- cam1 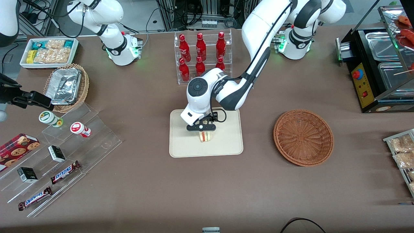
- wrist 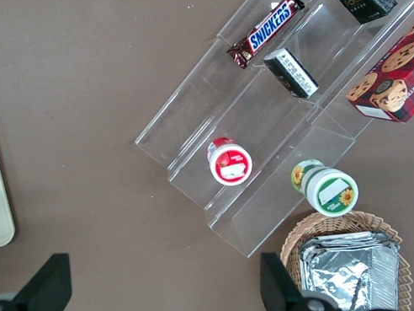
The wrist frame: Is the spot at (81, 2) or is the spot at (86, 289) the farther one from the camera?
the spot at (86, 289)
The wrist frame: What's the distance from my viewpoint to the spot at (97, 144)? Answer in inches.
around 23.1 inches
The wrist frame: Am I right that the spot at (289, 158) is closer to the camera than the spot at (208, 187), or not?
yes
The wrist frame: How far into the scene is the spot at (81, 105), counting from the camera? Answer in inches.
around 22.5 inches
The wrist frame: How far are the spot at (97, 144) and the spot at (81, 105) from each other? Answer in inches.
around 2.9 inches
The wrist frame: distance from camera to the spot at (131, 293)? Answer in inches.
around 25.8 inches
